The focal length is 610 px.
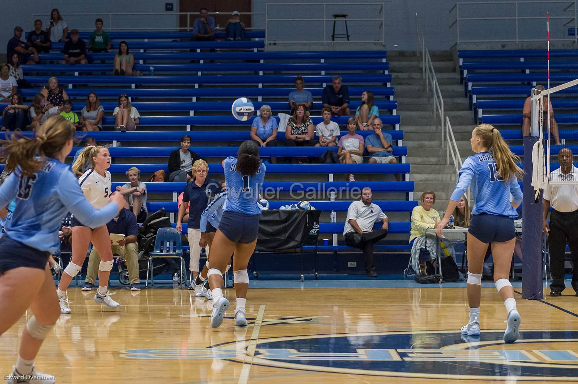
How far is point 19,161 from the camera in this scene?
3.30 m

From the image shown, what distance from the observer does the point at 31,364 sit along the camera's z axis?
141 inches

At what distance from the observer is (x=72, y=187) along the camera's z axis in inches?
133

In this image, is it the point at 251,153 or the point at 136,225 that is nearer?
the point at 251,153

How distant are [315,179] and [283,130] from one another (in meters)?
1.53

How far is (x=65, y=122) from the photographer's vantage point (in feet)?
11.8

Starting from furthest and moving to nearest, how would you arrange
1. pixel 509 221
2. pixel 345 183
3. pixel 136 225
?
1. pixel 345 183
2. pixel 136 225
3. pixel 509 221

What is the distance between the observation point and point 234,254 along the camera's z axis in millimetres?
6059

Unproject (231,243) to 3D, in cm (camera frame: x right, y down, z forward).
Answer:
(-54, 49, 580)

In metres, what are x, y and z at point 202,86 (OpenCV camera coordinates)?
(-2.16, -2.62, 15.28)

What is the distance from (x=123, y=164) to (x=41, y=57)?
524 centimetres

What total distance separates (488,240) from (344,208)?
651cm

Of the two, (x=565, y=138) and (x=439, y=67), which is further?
(x=439, y=67)

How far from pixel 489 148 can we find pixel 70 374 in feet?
12.7

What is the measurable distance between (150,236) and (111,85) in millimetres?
6342

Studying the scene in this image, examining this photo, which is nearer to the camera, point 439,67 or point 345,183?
point 345,183

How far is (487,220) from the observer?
5.19m

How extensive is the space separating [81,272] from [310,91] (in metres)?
6.64

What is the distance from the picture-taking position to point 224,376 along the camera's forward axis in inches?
156

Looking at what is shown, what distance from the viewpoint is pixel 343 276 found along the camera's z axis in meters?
11.2

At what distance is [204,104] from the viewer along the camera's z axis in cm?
1436

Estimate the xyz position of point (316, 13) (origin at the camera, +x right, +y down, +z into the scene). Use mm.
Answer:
(790, -5051, 17359)

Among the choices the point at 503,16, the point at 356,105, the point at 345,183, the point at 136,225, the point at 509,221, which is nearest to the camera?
the point at 509,221
